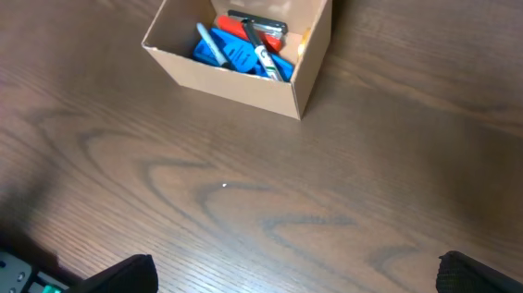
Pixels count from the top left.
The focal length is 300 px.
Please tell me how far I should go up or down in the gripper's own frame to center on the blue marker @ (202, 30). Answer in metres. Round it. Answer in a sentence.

The TCP, moving up or down in the end effector's frame to center on the blue marker @ (202, 30), needs to go 0.07 metres up.

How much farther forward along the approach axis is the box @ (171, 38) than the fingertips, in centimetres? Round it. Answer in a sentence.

The fingertips would come level with the box @ (171, 38) after a forward move of 36 centimetres.

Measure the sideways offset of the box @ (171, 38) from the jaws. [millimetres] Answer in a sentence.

Centering the tool tip on the box @ (171, 38) calls for a sideways translation of 164 millimetres left.

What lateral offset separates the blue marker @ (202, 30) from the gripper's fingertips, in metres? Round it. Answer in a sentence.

Laterally, the blue marker @ (202, 30) lies away from the gripper tips by 0.13 metres left.

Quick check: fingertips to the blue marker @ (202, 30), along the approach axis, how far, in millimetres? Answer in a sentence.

Measured along the approach axis, the fingertips are short of the blue marker @ (202, 30) by 387 millimetres.

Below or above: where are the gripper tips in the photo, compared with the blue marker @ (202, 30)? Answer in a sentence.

In the photo, the gripper tips are below the blue marker @ (202, 30).

